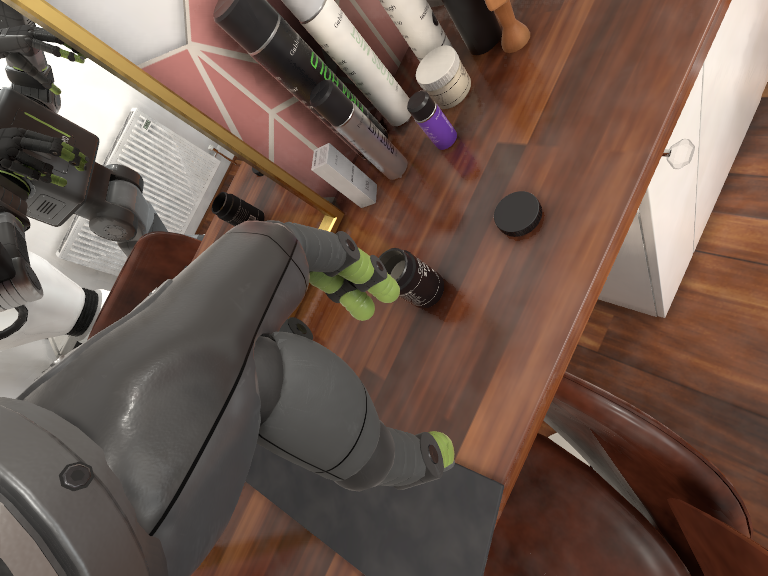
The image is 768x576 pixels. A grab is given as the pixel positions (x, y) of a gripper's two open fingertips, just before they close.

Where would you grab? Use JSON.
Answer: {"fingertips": [[412, 130], [445, 101]]}

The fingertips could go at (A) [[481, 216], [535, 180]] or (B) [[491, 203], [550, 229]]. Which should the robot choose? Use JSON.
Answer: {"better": "B", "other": "slips"}

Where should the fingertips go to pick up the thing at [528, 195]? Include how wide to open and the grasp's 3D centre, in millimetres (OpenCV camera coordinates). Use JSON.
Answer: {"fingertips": [[491, 234], [547, 196]], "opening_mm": 75, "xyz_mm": [161, -86, 475]}

